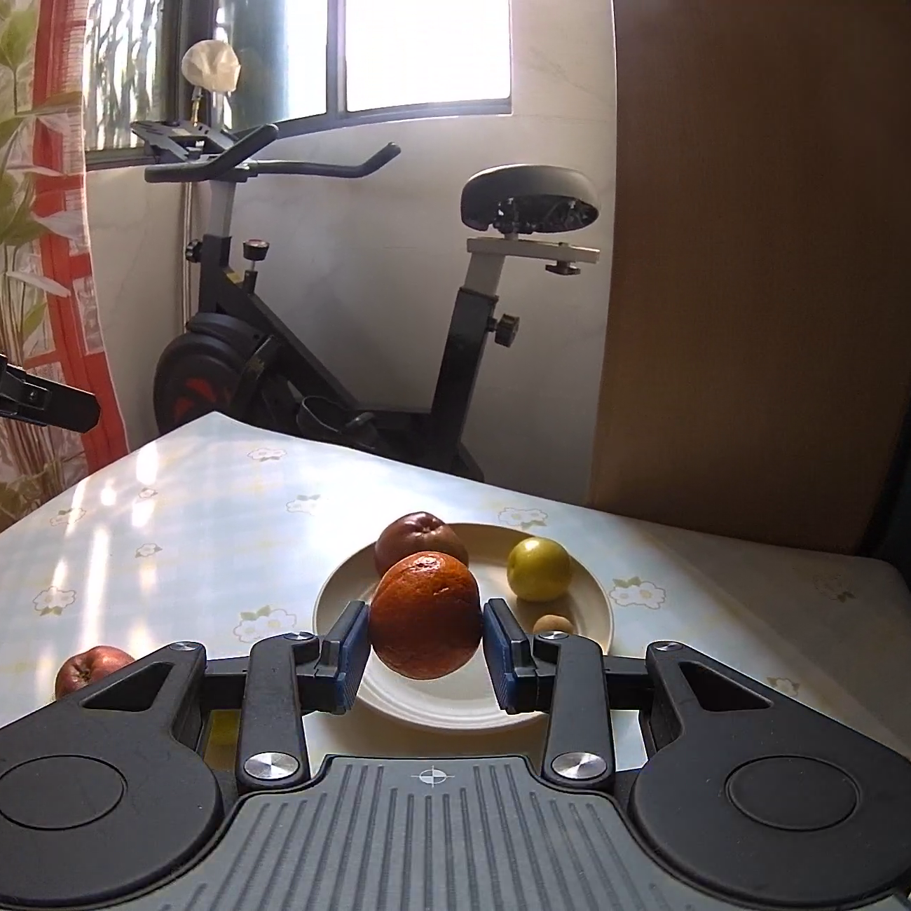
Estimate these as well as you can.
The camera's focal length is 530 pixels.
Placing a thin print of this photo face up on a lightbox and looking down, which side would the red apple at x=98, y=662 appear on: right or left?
left
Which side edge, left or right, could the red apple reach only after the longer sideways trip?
right
